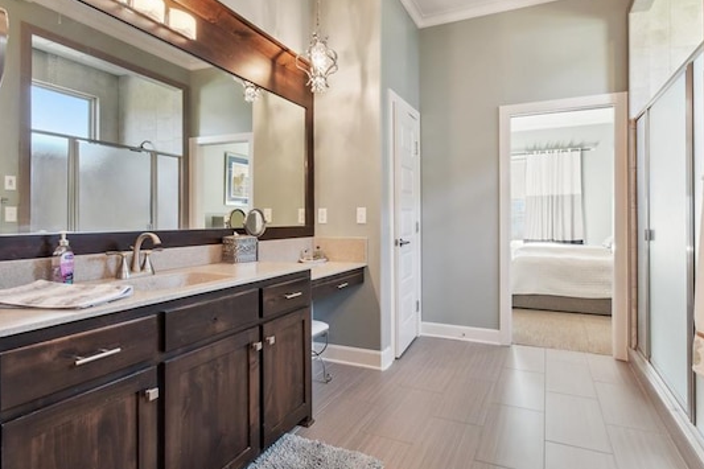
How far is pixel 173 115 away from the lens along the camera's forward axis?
211cm

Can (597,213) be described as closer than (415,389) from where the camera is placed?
No

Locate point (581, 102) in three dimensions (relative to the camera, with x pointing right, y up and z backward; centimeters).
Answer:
(194, 111, -308)

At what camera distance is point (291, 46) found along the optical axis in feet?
9.50

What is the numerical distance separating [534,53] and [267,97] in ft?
7.72

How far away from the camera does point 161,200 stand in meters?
2.04

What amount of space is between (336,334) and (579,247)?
3.90 meters

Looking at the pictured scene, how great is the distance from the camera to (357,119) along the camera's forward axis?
9.64 ft

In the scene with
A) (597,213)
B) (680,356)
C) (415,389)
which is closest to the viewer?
(680,356)

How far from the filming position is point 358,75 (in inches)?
115

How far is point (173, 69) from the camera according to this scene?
211cm

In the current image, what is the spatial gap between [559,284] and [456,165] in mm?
2107

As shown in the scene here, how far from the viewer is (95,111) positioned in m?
1.75

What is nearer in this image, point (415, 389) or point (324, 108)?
point (415, 389)

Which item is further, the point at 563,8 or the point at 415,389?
the point at 563,8

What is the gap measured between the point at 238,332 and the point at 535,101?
309cm

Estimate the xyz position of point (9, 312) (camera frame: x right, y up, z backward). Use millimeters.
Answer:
(-938, -216, -1119)

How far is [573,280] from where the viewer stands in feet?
14.1

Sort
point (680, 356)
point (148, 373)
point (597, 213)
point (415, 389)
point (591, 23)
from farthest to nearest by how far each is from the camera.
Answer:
1. point (597, 213)
2. point (591, 23)
3. point (415, 389)
4. point (680, 356)
5. point (148, 373)

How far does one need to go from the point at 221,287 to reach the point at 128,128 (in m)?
0.94

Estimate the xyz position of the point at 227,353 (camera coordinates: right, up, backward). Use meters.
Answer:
(-0.51, -0.49, -1.60)

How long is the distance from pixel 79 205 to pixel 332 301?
1.84 metres

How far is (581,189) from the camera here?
6799 millimetres
